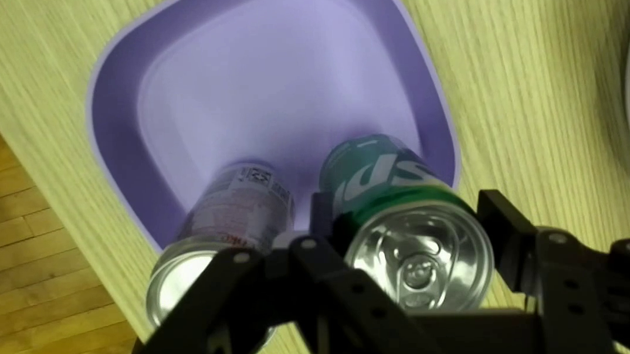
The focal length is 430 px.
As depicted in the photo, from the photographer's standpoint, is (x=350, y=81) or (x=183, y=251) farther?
(x=350, y=81)

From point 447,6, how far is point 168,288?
206 mm

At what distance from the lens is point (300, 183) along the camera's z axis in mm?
270

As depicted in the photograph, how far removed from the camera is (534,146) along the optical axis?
0.266m

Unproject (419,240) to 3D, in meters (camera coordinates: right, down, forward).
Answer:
(0.037, 0.023, 0.152)

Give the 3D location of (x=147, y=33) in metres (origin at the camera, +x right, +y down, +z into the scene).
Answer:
(-0.091, -0.078, 0.235)

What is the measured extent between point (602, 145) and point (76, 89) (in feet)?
1.060

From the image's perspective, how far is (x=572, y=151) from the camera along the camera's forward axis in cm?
26.7

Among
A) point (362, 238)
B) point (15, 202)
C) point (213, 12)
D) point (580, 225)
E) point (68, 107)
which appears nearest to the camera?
point (362, 238)

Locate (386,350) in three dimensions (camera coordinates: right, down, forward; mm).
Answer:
(13, 31, 76)

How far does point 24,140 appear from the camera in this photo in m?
0.267

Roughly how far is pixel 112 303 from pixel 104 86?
1.118 metres

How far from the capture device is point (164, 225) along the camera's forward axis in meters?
0.262

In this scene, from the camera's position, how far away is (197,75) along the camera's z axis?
251 millimetres

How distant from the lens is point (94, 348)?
1.240 m

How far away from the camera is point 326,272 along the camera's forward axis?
0.349ft

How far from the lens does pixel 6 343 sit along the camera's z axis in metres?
1.230

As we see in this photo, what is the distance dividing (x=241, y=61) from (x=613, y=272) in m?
0.204

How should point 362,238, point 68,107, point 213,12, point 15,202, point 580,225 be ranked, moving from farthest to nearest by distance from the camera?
point 15,202, point 580,225, point 68,107, point 213,12, point 362,238

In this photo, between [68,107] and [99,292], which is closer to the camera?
[68,107]

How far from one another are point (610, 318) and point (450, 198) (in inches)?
2.28

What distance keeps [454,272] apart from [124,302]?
24.1cm
